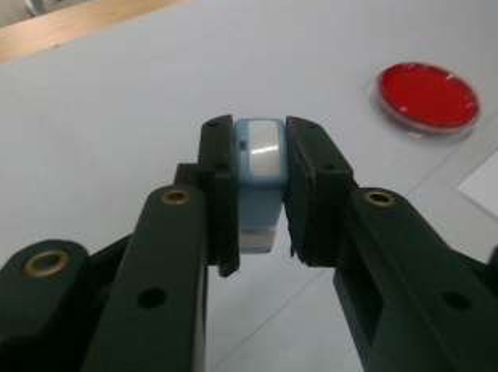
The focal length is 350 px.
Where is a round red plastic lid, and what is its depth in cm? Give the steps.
Location: (426, 97)
Edge pixels: (377, 84), (477, 109)
Size in pixels = √((477 − 377)² + (109 − 84)²) = 103 px
Real size ≈ 7.6 cm
Depth = focal length × real size ÷ size in pixels = 350 × 7.6 ÷ 103 = 25.8 cm
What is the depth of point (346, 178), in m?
0.084
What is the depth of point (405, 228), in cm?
6.9
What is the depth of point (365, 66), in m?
0.309
